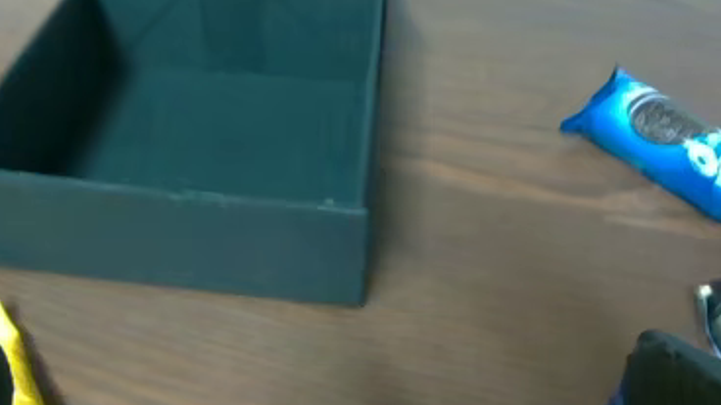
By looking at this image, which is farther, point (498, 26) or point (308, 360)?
point (498, 26)

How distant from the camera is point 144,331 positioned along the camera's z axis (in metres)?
0.309

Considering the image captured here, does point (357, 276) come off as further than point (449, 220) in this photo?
No

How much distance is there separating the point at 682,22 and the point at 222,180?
38.0 centimetres

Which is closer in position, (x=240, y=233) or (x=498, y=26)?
(x=240, y=233)

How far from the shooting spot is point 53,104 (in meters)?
0.361

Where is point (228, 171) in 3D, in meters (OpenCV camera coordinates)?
(-0.079, -0.019, 0.374)

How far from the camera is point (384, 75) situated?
1.466 feet

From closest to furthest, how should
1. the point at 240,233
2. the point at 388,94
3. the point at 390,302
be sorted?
the point at 240,233 < the point at 390,302 < the point at 388,94

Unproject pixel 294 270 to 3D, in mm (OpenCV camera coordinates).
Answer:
(-31, 32, 301)

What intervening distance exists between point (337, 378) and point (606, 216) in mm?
181

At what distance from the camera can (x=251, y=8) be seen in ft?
1.267

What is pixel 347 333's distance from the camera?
0.315 metres

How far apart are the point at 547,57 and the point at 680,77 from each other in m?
0.091

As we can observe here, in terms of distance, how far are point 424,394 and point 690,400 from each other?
223 millimetres

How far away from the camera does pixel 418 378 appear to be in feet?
0.994

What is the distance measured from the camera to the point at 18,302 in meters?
0.315

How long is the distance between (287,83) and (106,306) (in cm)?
18.9

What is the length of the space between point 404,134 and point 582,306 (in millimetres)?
148

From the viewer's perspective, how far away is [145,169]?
14.64 inches

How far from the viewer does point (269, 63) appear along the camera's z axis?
41.9 cm

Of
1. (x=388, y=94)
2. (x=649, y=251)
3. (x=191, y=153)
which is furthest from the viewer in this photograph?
(x=388, y=94)

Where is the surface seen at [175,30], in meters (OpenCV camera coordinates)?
(-0.122, -0.113, 0.402)
